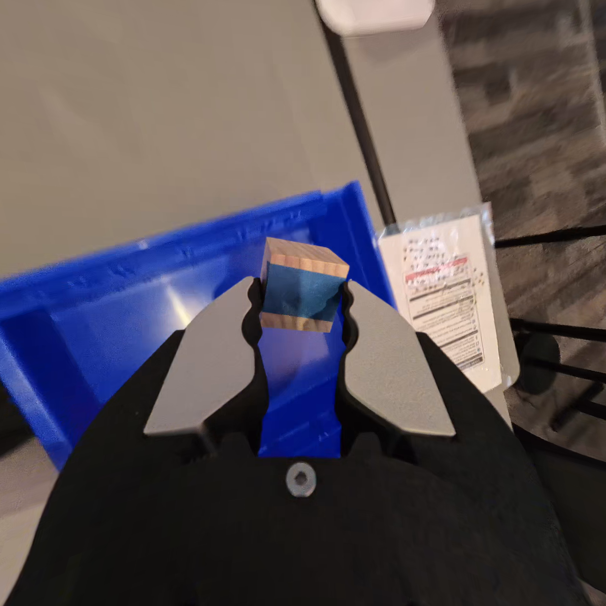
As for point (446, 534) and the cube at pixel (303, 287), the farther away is the cube at pixel (303, 287).
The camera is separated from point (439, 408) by three inches.
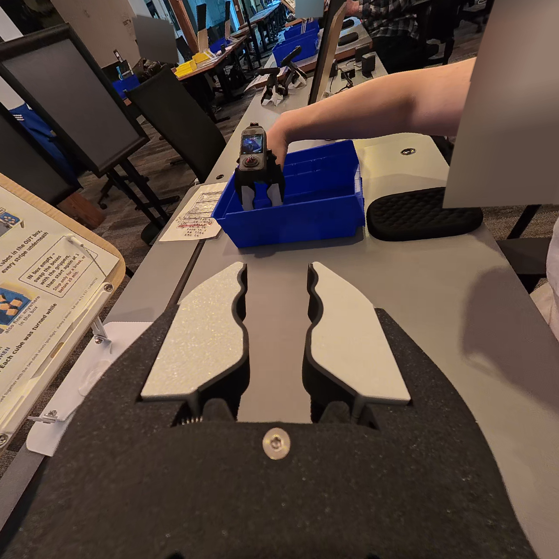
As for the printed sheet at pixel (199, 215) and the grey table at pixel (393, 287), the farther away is the printed sheet.
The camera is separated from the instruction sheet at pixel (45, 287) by twelve inches.
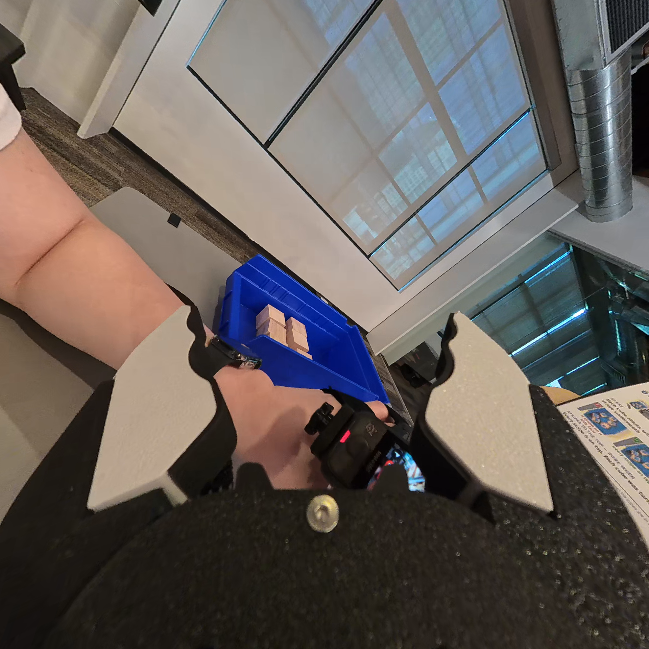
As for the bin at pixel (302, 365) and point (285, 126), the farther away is point (285, 126).
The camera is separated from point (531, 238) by one hundred sixteen inches.
